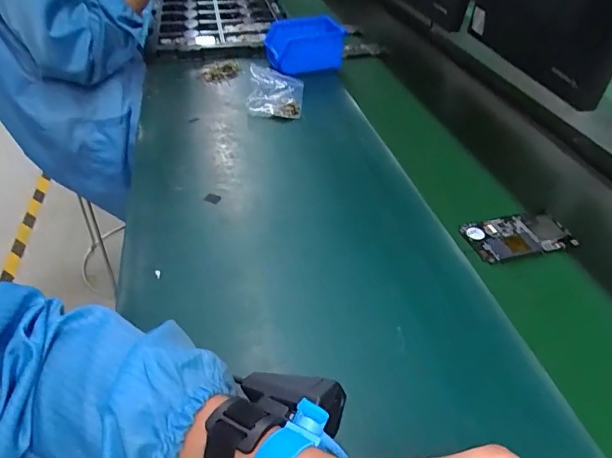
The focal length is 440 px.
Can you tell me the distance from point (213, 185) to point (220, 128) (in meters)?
0.164

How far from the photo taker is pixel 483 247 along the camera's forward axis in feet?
1.630

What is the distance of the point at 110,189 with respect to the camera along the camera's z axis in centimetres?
102.6

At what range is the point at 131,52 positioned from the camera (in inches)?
36.09

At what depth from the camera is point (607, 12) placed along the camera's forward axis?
61.0 centimetres

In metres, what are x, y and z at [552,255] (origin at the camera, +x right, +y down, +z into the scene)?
(0.281, 0.030, 0.505)

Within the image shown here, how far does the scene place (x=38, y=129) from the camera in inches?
37.21

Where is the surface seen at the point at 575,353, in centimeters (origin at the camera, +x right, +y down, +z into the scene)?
(33.5, 15.6, 55.0)

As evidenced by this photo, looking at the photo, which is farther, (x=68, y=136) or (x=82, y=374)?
(x=68, y=136)

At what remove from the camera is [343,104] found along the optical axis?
74.7cm

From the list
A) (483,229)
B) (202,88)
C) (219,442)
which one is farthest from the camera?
(202,88)

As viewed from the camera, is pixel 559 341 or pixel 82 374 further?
pixel 559 341

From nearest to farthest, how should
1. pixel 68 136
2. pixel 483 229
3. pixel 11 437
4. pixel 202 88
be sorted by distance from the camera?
pixel 11 437 < pixel 483 229 < pixel 202 88 < pixel 68 136

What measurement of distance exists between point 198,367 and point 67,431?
0.312 ft

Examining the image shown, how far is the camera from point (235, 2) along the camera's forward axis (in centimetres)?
121.4

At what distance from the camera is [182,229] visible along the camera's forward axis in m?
0.520

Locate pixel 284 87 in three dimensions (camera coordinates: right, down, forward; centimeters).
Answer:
(-3.6, -24.5, 76.3)

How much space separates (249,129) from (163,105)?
7.21 inches

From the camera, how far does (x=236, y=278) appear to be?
1.535 feet

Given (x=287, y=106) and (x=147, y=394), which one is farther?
(x=287, y=106)

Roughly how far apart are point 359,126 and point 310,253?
28.2 centimetres

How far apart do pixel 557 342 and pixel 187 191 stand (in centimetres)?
50.3

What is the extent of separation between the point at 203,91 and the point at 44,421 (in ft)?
2.047
